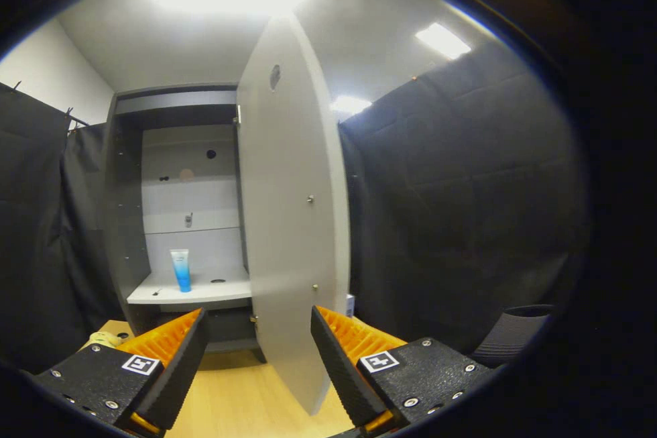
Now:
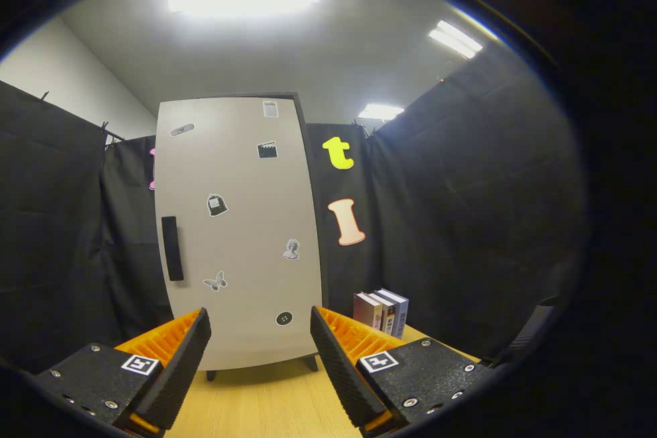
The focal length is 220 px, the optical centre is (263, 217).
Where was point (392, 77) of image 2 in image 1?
[368, 70]
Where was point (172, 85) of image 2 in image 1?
[142, 70]
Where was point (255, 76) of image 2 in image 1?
[226, 62]
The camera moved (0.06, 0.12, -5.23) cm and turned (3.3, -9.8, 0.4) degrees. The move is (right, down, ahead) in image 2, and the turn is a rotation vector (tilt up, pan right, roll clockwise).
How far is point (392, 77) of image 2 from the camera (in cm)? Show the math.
Same point in image 1: (368, 70)
Lens distortion: too large to triangulate
Depth ≈ 179.1 cm
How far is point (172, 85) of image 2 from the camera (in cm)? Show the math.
Same point in image 1: (142, 70)
Lens distortion: too large to triangulate
Depth ≈ 204.4 cm
